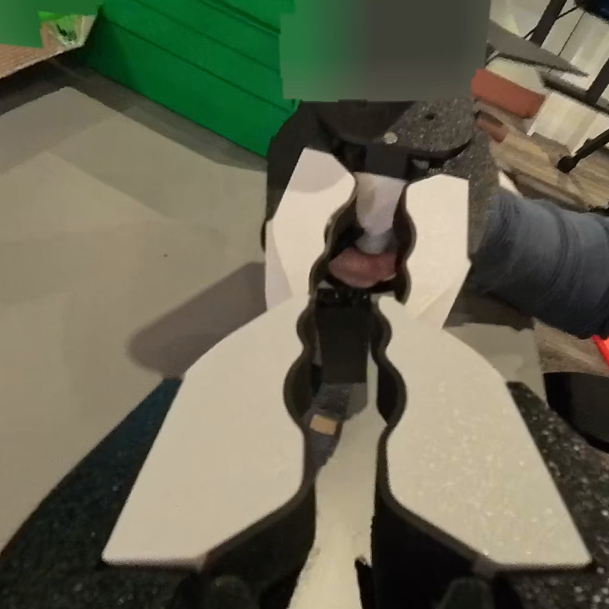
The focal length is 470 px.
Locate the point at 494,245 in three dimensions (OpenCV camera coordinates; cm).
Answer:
(13.4, -3.9, 31.9)

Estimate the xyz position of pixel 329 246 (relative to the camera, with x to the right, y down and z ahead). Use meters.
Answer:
(0.011, -0.021, 0.182)

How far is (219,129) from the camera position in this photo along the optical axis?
0.440m

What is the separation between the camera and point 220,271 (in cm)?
31.2

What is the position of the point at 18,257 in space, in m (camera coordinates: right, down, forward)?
(-0.154, -0.024, 0.275)

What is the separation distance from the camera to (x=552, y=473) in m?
0.071

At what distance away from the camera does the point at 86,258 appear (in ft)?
0.944

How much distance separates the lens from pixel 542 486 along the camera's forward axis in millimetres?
69

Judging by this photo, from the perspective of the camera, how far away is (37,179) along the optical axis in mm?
329

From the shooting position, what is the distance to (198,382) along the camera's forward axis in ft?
0.313

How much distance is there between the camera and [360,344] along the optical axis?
0.152 metres

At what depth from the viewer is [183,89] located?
1.421 feet
